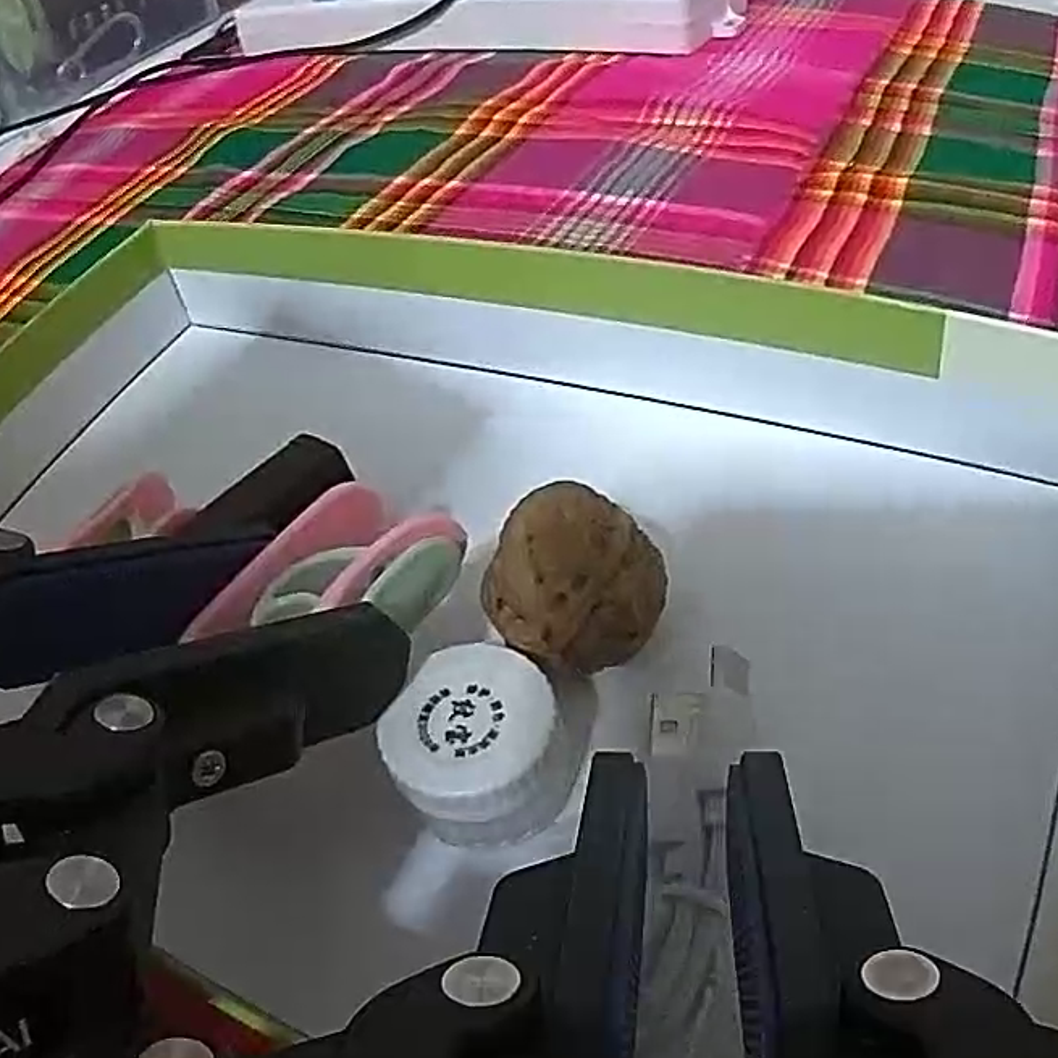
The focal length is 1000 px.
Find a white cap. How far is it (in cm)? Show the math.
Location: (480, 747)
Endpoints: (436, 653), (518, 837)
Span in pixels = sqrt((518 - 436)^2 + (837 - 653)^2) = 201 px
Actual span: about 3.0 cm
Distance from the camera = focal length * actual span / span in pixels = 1000 * 3.0 / 201 = 14.9 cm
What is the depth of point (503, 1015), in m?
0.075
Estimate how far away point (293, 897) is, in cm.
14.1
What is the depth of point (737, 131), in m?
0.311
